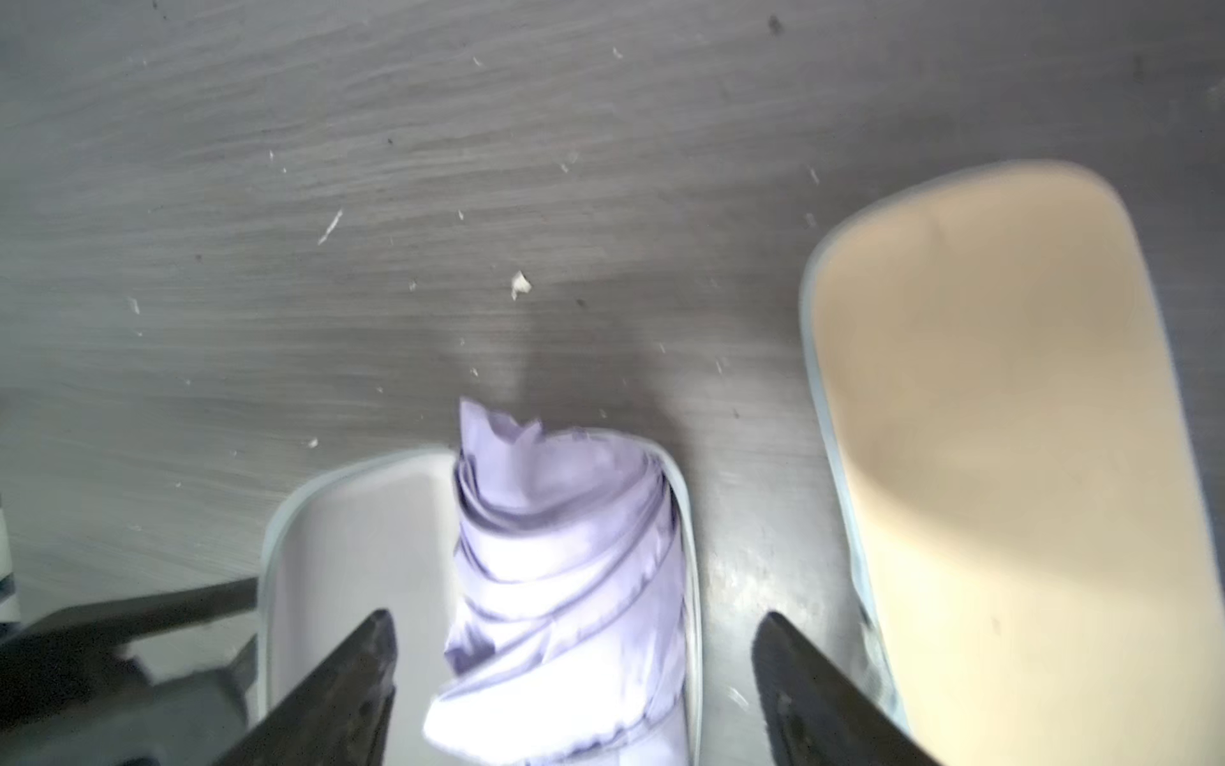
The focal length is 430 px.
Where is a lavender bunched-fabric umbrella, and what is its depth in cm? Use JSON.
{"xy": [563, 650], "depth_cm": 12.8}
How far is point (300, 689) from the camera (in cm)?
5.9
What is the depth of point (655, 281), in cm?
18.0
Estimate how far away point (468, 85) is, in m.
0.198
